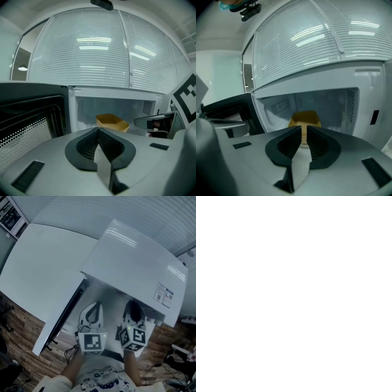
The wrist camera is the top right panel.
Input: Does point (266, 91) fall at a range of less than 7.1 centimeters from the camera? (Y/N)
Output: N
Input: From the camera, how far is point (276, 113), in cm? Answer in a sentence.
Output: From the lens, point (276, 113) is about 31.0 centimeters away.
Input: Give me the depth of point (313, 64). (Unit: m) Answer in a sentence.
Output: The estimated depth of point (313, 64) from the camera is 0.345 meters.
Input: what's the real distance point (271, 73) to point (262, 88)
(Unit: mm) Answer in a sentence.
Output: The direct distance between point (271, 73) and point (262, 88) works out to 557 millimeters.
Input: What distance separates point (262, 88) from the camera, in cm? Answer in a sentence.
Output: Point (262, 88) lies at roughly 15.0 centimeters from the camera.
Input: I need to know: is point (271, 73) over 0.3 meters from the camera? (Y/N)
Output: Y
